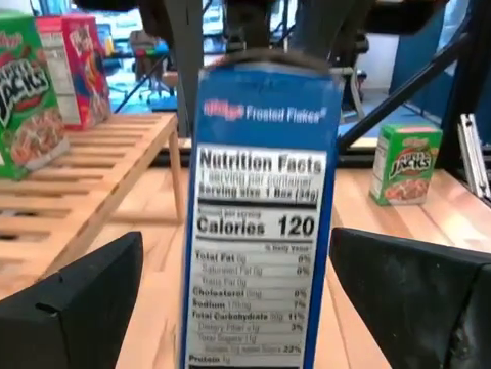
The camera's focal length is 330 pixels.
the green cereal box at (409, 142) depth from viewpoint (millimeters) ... 486
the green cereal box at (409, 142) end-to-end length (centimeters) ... 12.4
